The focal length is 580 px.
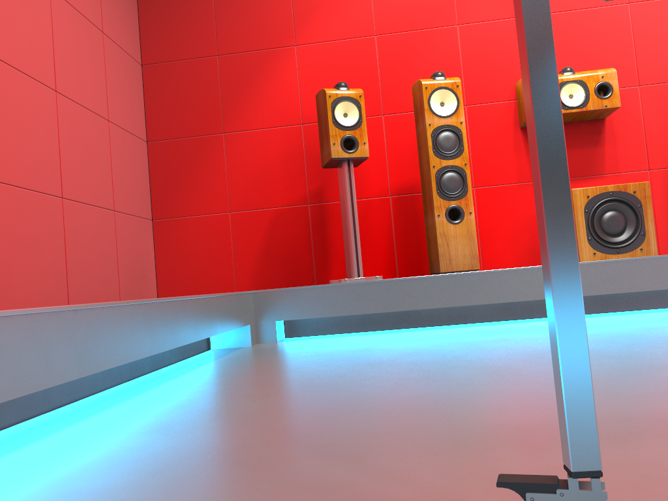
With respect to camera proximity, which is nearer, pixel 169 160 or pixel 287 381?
pixel 287 381

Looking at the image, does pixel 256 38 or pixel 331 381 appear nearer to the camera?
pixel 331 381

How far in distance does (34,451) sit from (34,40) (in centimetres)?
214

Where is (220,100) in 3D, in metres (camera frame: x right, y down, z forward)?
(-0.71, -0.95, 3.64)

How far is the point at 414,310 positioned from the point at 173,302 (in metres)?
1.43

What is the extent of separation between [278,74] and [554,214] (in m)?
3.34

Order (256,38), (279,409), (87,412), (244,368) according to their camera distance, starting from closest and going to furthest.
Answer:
1. (279,409)
2. (87,412)
3. (244,368)
4. (256,38)

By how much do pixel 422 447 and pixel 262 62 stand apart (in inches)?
126

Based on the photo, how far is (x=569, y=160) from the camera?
3.41m

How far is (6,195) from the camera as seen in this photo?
226 centimetres

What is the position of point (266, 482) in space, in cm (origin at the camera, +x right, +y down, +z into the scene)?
(-9, 30, 75)

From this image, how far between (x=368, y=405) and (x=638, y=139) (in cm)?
295

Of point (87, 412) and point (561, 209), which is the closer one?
point (561, 209)

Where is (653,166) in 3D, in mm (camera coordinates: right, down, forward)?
(1853, -490, 3356)

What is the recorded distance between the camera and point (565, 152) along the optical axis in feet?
1.62

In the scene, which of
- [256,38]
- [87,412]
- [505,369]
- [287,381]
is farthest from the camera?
[256,38]

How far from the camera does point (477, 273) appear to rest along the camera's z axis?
8.70 ft

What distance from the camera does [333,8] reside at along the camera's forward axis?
359 centimetres

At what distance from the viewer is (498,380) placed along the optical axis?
131 centimetres

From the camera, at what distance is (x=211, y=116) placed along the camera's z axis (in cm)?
364

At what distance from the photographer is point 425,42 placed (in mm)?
3525

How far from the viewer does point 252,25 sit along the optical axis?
143 inches

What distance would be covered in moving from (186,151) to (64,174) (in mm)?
1042
